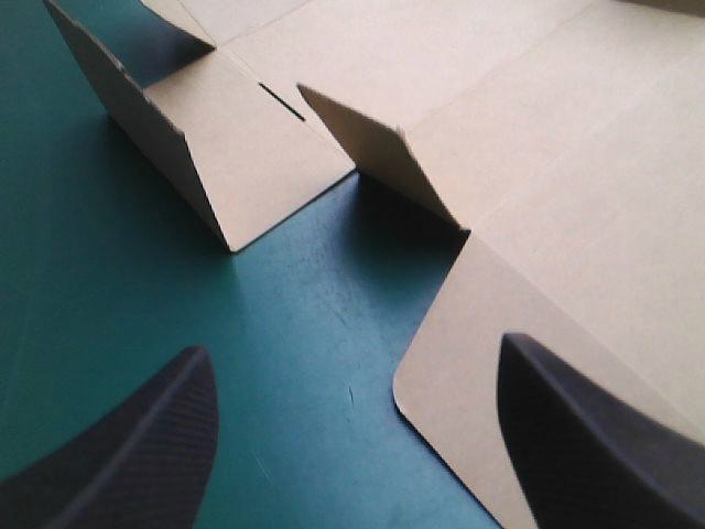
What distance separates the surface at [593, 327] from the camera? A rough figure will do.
about 29 cm
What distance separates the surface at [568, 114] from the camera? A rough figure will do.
about 39 cm
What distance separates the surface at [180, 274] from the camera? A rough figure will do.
about 33 cm
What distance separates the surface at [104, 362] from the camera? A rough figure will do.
about 30 cm
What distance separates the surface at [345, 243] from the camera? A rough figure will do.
about 34 cm
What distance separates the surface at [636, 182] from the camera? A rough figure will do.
about 35 cm
